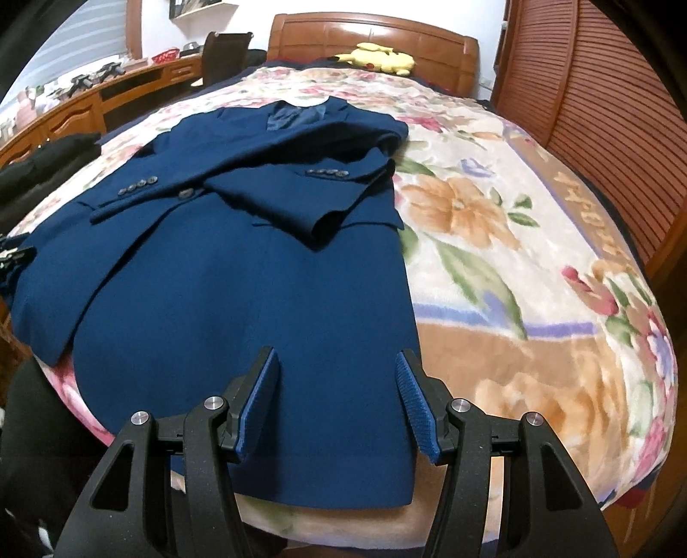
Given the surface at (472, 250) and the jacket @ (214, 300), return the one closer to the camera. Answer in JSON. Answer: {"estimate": "jacket @ (214, 300)"}
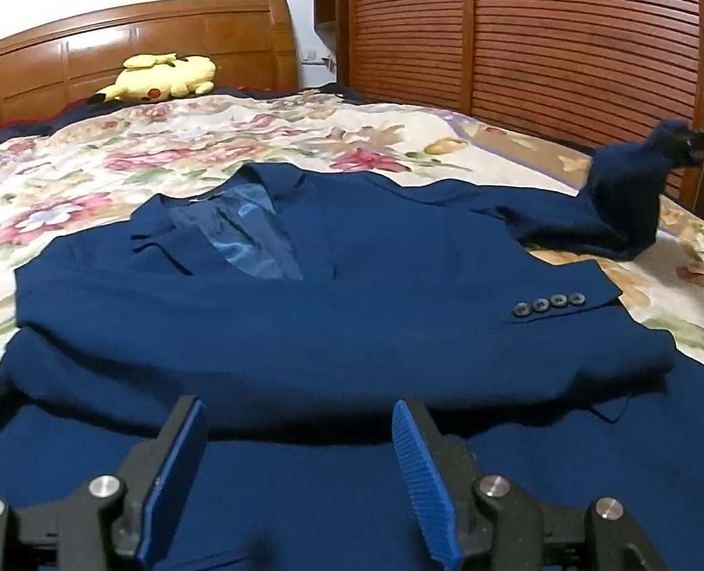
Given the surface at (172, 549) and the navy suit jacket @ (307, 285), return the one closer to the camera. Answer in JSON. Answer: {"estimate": "surface at (172, 549)"}
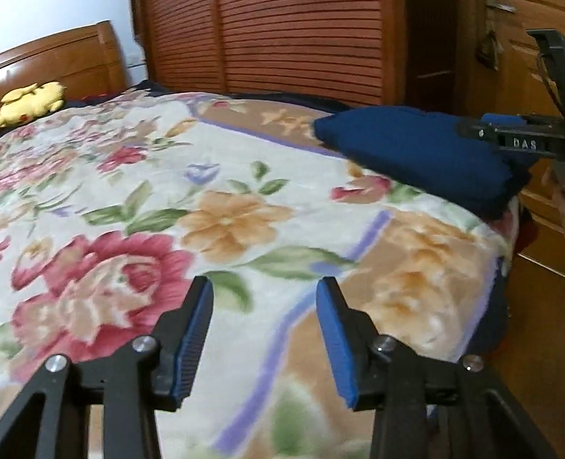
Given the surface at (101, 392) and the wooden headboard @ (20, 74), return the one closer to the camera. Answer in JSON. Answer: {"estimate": "surface at (101, 392)"}
